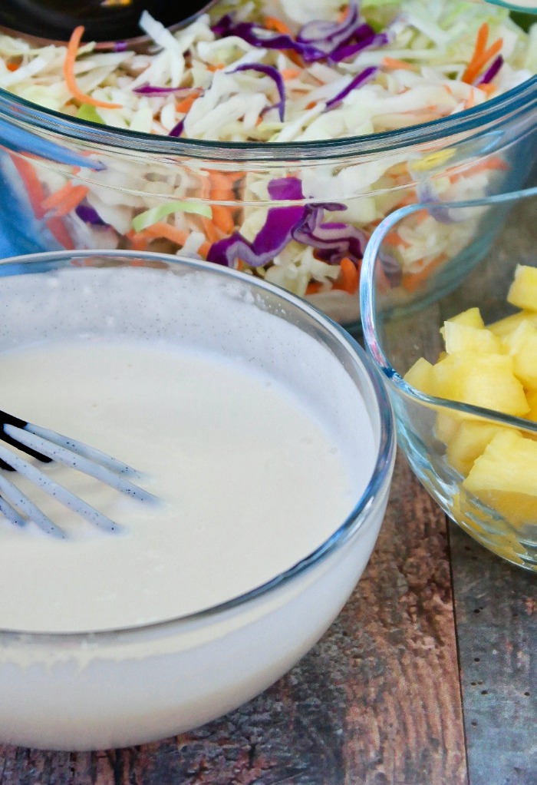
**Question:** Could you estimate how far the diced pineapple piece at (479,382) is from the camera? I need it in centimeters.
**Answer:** Around 47 cm.

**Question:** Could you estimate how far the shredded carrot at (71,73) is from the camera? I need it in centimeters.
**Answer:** Around 57 cm.

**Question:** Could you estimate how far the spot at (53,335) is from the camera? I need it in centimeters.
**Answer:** Around 50 cm.

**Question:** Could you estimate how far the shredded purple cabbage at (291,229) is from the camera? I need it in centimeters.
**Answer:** Around 53 cm.

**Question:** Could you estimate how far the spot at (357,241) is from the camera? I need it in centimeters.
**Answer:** Around 54 cm.

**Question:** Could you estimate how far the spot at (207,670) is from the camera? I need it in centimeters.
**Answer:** Around 39 cm.

